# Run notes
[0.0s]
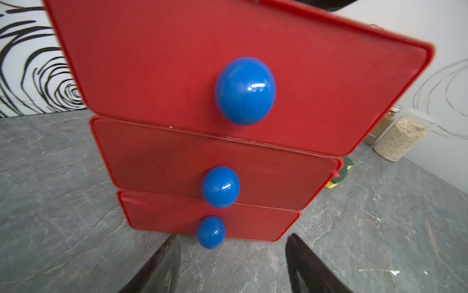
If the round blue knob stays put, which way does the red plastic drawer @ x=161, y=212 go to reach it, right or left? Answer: right
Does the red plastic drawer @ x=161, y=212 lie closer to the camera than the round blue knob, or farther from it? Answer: farther
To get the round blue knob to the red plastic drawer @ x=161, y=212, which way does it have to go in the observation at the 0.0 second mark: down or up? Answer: down
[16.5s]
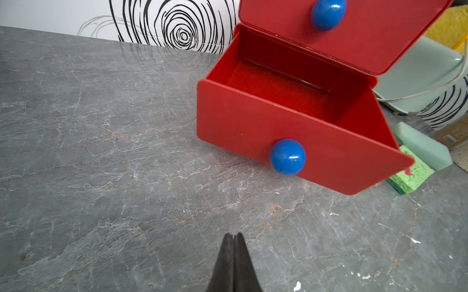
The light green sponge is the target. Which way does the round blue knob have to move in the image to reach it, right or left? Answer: right
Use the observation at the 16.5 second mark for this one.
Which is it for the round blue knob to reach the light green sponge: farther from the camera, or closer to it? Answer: farther
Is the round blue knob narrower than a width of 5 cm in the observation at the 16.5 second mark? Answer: yes
